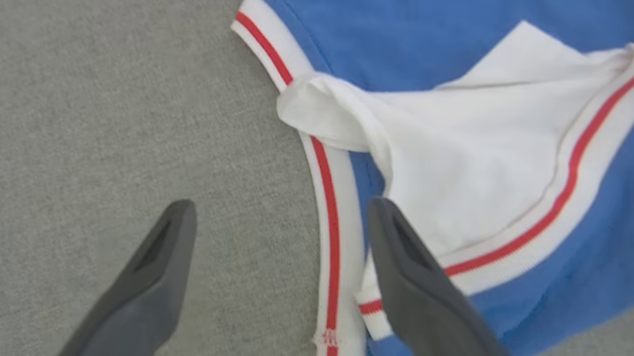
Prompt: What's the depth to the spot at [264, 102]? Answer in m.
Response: approximately 0.201 metres

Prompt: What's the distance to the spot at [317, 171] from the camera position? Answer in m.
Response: approximately 0.195 metres

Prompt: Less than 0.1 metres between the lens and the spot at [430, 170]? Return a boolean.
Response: false

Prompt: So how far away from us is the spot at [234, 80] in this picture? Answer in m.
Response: approximately 0.204 metres

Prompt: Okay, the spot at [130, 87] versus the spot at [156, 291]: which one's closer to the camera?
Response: the spot at [156, 291]

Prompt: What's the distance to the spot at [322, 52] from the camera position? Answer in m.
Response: approximately 0.203 metres

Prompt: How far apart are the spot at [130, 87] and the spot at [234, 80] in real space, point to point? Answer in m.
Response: approximately 0.054 metres

